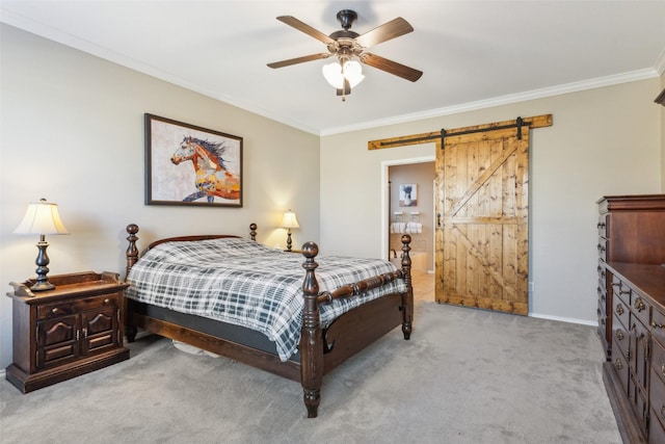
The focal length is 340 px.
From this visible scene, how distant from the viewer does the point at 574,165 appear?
148 inches

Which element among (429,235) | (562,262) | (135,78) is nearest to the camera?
(135,78)

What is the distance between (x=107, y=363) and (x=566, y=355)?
3.74m

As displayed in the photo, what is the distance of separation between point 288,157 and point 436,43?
109 inches

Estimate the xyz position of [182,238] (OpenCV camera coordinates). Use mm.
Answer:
(-1597, 177, 3590)

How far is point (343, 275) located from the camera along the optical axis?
252 centimetres

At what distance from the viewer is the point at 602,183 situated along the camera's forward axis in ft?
11.8

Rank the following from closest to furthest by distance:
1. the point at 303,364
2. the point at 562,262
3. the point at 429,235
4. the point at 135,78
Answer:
the point at 303,364
the point at 135,78
the point at 562,262
the point at 429,235

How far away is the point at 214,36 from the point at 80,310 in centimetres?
237

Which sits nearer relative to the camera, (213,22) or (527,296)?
(213,22)

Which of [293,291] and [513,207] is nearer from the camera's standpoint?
[293,291]

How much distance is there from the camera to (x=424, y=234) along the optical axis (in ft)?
24.6

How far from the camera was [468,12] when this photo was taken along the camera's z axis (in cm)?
243

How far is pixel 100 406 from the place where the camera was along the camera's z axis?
209cm

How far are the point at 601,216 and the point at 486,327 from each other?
1532mm

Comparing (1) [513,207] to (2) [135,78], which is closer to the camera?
(2) [135,78]

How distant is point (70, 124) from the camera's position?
2.81 meters

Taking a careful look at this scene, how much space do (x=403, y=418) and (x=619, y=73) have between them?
394 cm

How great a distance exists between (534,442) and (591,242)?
109 inches

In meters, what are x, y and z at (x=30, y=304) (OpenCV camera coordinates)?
(-2.00, 0.54, 2.24)

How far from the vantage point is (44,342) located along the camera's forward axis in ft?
7.61

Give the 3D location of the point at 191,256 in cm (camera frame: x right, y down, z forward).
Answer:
(-131, 32, 314)

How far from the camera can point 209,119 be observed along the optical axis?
3941mm
